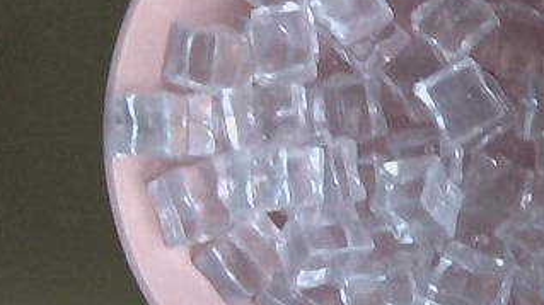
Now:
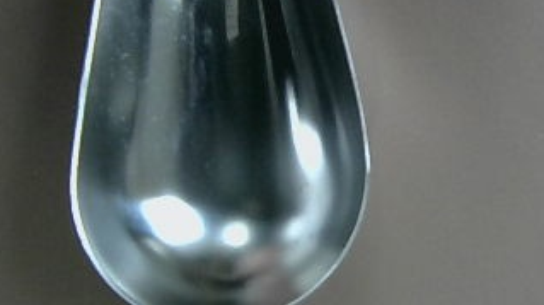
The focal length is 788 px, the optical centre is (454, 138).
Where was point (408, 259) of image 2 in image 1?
out of view
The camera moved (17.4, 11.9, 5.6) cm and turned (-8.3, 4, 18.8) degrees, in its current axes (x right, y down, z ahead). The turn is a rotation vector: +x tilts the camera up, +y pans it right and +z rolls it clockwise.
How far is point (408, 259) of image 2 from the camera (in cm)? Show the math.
In image 1: out of view, so can't triangulate
Depth by eye ≈ 29.0 cm
